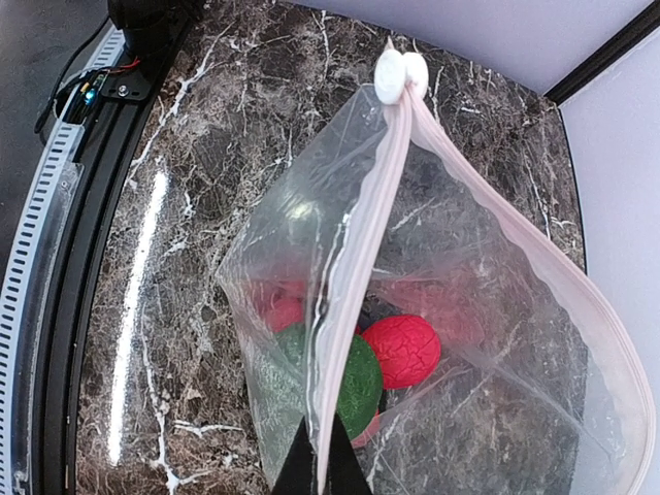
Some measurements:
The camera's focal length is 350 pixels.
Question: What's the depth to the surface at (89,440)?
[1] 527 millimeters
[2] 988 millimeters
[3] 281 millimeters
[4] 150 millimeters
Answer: 3

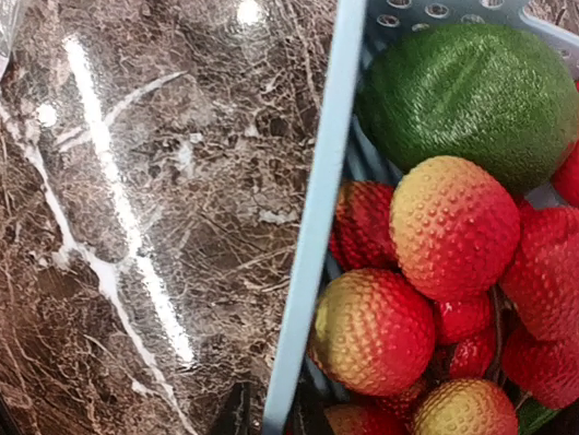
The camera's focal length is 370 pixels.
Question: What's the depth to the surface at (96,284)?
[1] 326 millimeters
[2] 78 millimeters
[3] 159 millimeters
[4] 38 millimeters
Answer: 3

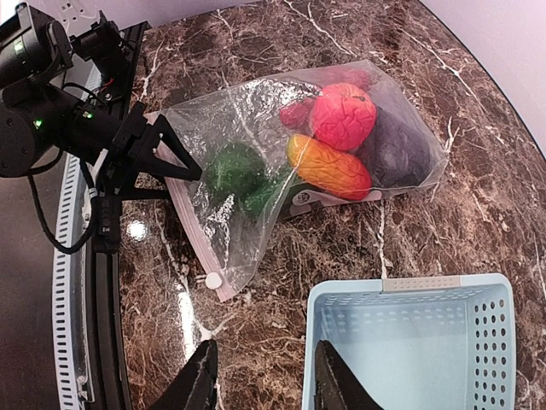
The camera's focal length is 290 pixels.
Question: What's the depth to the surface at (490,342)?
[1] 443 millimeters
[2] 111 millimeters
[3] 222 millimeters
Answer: 3

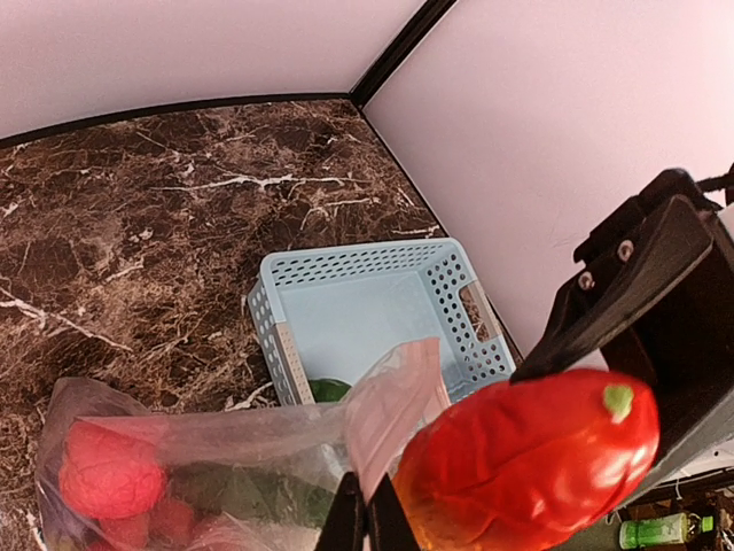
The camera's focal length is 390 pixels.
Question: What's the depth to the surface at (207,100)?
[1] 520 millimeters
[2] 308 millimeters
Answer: 1

